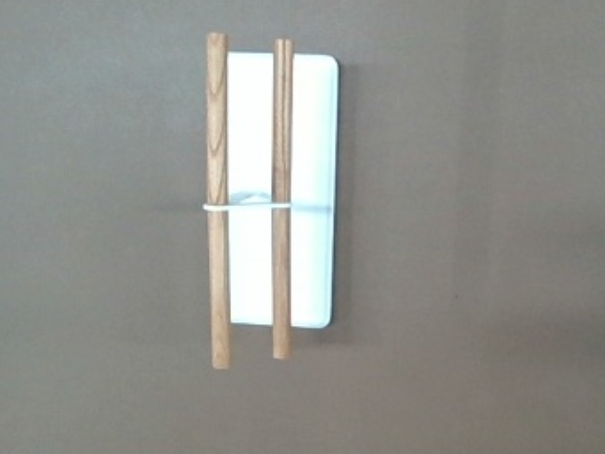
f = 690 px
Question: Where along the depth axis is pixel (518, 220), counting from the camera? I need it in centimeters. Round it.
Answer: 59 cm

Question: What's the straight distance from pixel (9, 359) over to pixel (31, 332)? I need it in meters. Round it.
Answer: 0.04 m

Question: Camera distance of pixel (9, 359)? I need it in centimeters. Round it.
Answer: 69 cm

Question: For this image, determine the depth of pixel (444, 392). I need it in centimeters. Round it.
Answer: 62 cm

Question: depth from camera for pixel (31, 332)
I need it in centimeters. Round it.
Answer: 69 cm

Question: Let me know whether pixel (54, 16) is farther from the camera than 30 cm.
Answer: yes

